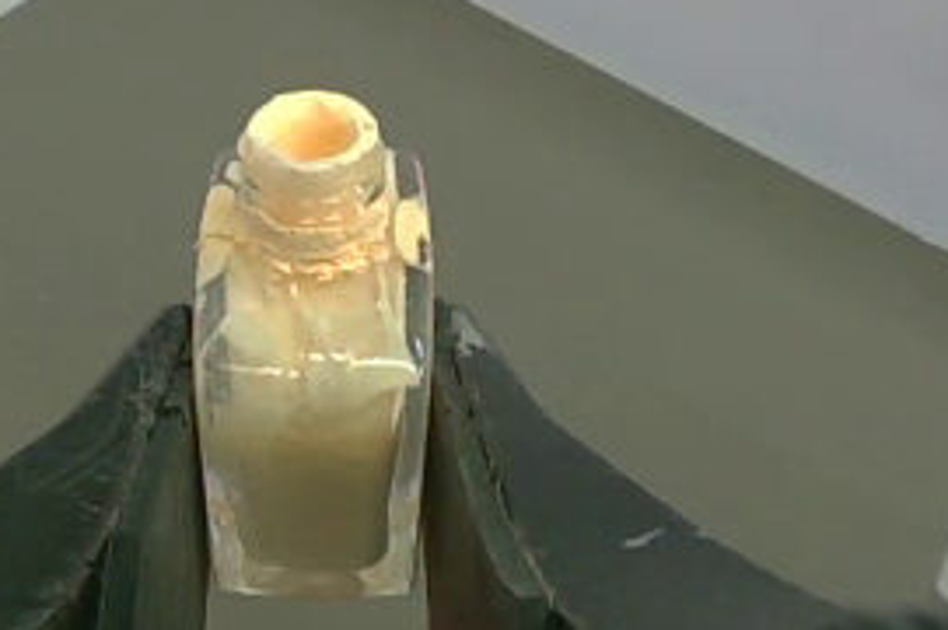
gripper opening for the small uncapped polish bottle ... 20 mm
the small uncapped polish bottle distance to camera ... 113 mm
the small uncapped polish bottle len ... 46 mm
